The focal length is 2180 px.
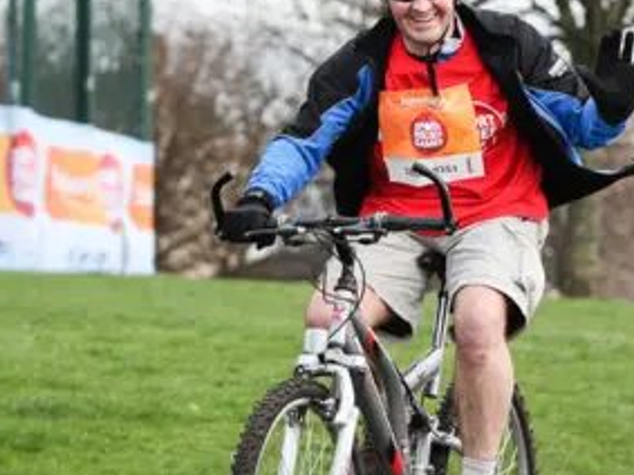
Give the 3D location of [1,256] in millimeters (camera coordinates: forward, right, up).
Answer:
(26695, -3822, -233)

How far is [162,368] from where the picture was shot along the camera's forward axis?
503 inches

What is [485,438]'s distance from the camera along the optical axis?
583cm

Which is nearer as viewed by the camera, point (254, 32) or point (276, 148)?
point (276, 148)

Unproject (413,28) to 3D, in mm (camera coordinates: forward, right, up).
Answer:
(5750, 254, 552)

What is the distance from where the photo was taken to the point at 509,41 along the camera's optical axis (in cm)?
582

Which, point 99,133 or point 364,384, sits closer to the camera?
point 364,384

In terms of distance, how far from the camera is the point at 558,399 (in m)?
12.6

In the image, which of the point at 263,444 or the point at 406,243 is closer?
the point at 263,444

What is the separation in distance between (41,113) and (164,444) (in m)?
19.6

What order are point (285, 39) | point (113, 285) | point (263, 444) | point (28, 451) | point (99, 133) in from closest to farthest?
point (263, 444) → point (28, 451) → point (113, 285) → point (99, 133) → point (285, 39)

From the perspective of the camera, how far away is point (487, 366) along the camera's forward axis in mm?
5763

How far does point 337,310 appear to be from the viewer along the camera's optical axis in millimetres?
5445

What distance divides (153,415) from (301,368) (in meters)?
5.34

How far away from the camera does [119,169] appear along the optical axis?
29.5 m

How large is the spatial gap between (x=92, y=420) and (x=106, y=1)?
20845mm

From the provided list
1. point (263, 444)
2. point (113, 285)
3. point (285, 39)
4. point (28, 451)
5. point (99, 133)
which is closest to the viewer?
point (263, 444)

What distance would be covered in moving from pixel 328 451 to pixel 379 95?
103 cm

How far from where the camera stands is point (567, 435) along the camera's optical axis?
11.1 m

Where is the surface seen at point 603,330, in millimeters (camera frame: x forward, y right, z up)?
(19323, 2555, -828)

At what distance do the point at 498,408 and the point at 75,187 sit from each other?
22445mm

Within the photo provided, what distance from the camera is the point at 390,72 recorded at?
19.2 ft

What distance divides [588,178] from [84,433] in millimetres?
4356
